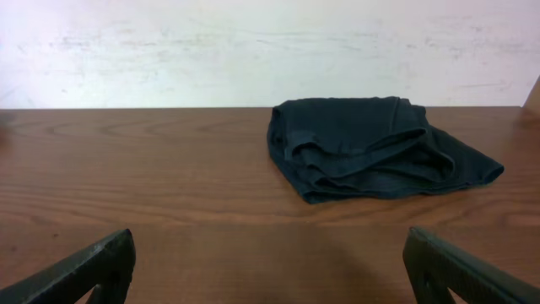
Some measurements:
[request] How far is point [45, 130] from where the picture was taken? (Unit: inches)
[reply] Roughly 21.4 in.
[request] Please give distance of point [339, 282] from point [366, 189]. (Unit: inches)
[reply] Roughly 5.2 in.
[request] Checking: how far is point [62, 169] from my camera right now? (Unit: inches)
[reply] Roughly 16.7 in.
